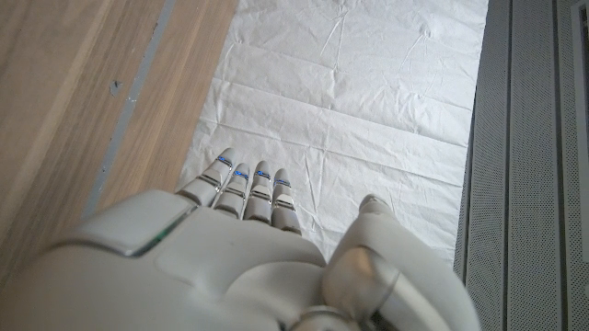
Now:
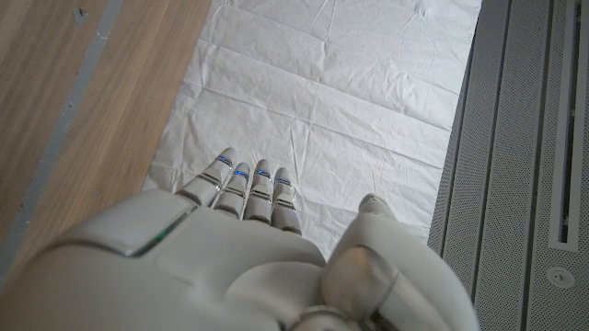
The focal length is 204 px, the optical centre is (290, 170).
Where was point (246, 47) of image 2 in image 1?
[258, 81]
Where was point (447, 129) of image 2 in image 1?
[463, 145]
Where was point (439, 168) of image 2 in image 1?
[459, 186]
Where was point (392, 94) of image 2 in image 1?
[404, 115]
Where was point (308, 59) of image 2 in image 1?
[319, 87]
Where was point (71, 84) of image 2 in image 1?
[105, 149]
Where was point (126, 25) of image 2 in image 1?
[153, 83]
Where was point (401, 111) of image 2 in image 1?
[415, 131]
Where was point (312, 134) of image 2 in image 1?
[327, 161]
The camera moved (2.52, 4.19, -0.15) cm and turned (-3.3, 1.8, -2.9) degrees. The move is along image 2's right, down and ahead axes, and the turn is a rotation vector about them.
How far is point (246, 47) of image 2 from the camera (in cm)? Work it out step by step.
Same point in image 1: (258, 81)
Lens distortion: small, but non-square pixels can throw off triangulation
Depth ~ 54.6 cm
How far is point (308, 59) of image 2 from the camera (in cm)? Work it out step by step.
Same point in image 1: (319, 87)
Lens distortion: small, but non-square pixels can throw off triangulation
Depth ~ 58.5 cm
